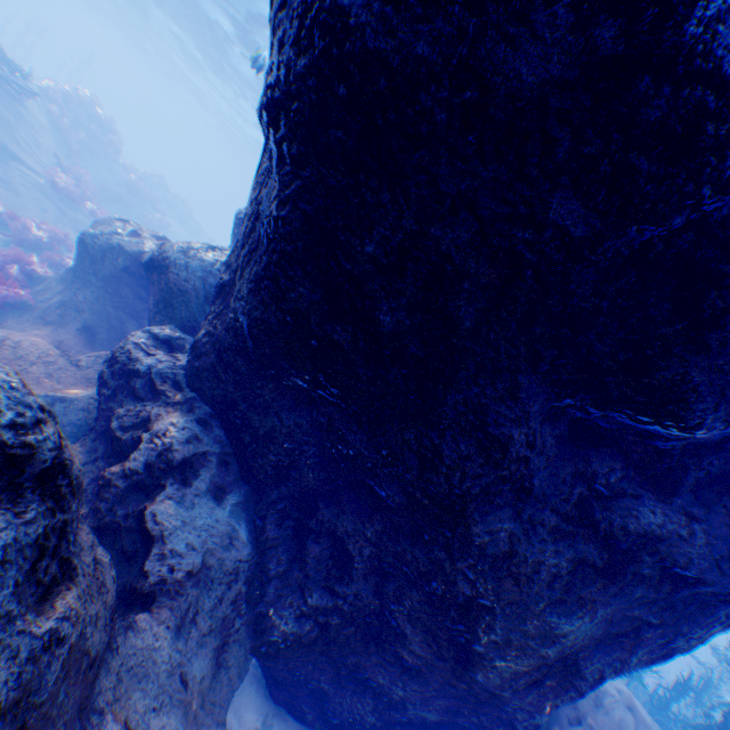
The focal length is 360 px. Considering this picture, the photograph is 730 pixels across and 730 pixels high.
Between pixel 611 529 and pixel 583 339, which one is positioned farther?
pixel 611 529

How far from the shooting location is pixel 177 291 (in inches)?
220

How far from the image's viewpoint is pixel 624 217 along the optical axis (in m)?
1.95

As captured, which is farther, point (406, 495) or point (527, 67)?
point (406, 495)

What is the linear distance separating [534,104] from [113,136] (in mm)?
31280

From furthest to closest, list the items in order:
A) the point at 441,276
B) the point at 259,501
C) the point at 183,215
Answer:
the point at 183,215, the point at 259,501, the point at 441,276

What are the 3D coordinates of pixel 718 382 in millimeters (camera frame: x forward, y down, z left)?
(2119, 103, -2050)

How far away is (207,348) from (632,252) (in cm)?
371

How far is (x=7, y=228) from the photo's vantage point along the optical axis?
1173 centimetres

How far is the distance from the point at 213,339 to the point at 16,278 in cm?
848

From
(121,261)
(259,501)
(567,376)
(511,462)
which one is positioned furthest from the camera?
(121,261)

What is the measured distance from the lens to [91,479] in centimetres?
374

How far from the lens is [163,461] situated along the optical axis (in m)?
3.48

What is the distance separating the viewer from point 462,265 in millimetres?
2328

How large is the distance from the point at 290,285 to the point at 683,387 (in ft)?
8.73

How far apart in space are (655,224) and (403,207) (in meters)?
1.37

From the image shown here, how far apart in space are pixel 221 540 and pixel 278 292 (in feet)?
7.93

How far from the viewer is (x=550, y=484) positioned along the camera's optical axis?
2967 millimetres

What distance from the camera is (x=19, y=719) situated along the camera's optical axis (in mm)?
1437

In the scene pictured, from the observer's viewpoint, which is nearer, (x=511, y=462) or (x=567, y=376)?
(x=567, y=376)

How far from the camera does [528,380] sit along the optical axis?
2.65 metres

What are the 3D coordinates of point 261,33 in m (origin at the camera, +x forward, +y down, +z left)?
(18.97, -17.22, 5.36)

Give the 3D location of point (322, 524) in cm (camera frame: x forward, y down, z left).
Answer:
(405, 177, 47)
